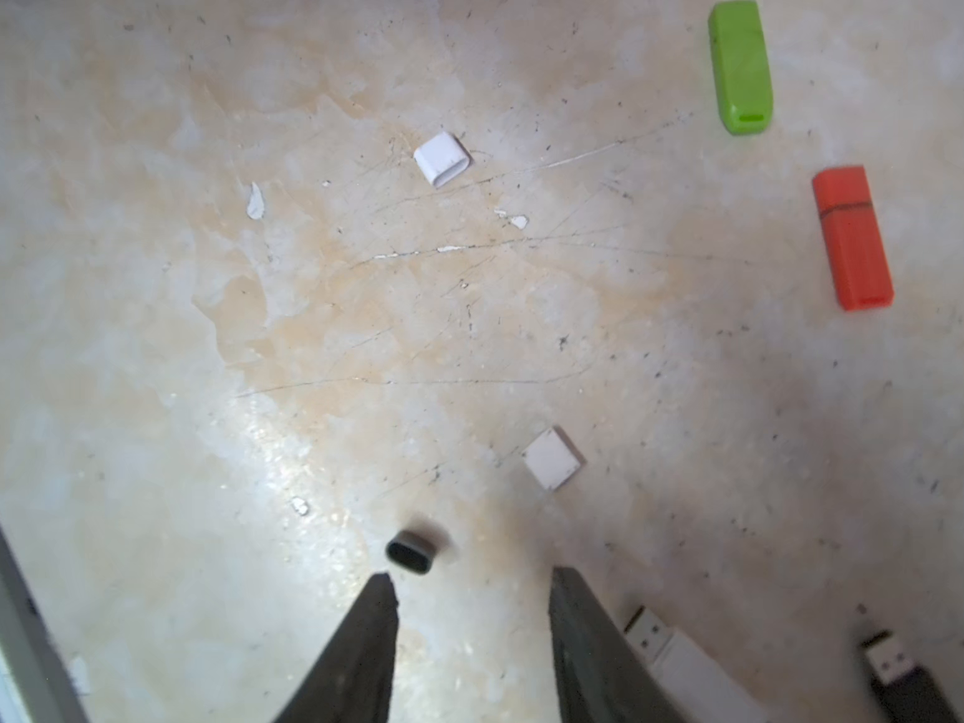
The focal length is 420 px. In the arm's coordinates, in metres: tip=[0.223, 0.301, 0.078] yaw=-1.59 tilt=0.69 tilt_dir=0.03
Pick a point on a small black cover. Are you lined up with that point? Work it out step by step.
Small black cover: pixel (412, 553)
Spot straight below the gripper: (476, 549)
Gap right in the image ≈ -0.023 m
Gap up in the image ≈ 0.001 m
Image right, in the arm's axes = (cos(yaw), sin(yaw)) = (cos(-1.59), sin(-1.59)) = (-0.019, -1.000)
Image up, in the arm's axes = (-sin(yaw), cos(yaw)) = (1.000, -0.019)
Move = gap right × image right + gap up × image up = -0.023 × (-0.019, -1.000) + 0.001 × (1.000, -0.019) = (0.001, 0.023) m
Target = tip + move = (0.223, 0.301) + (0.001, 0.023) = (0.224, 0.324) m
Length of the move = √(0.001² + 0.023²) = 0.023 m
Lined up (within 0.02 m)? 0.023 ≥ 0.02, so no
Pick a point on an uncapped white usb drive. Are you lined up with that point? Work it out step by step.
Uncapped white usb drive: pixel (702, 674)
Spot straight below the gripper: (476, 549)
Gap right in the image ≈ 0.081 m
Gap up in the image ≈ -0.036 m
Image right, in the arm's axes = (cos(yaw), sin(yaw)) = (cos(-1.59), sin(-1.59)) = (-0.019, -1.000)
Image up, in the arm's axes = (-sin(yaw), cos(yaw)) = (1.000, -0.019)
Move = gap right × image right + gap up × image up = 0.081 × (-0.019, -1.000) + (-0.036) × (1.000, -0.019) = (-0.038, -0.080) m
Target = tip + move = (0.223, 0.301) + (-0.038, -0.080) = (0.185, 0.221) m
Length of the move = √((-0.038)² + (-0.080)²) = 0.089 m
Lined up (within 0.02 m)? 0.089 ≥ 0.02, so no
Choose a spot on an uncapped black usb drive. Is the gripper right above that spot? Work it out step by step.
Uncapped black usb drive: pixel (917, 702)
Spot straight below the gripper: (476, 549)
Gap right in the image ≈ 0.150 m
Gap up in the image ≈ -0.041 m
Image right, in the arm's axes = (cos(yaw), sin(yaw)) = (cos(-1.59), sin(-1.59)) = (-0.019, -1.000)
Image up, in the arm's axes = (-sin(yaw), cos(yaw)) = (1.000, -0.019)
Move = gap right × image right + gap up × image up = 0.150 × (-0.019, -1.000) + (-0.041) × (1.000, -0.019) = (-0.044, -0.149) m
Target = tip + move = (0.223, 0.301) + (-0.044, -0.149) = (0.179, 0.152) m
Length of the move = √((-0.044)² + (-0.149)²) = 0.155 m
Lined up (within 0.02 m)? 0.155 ≥ 0.02, so no
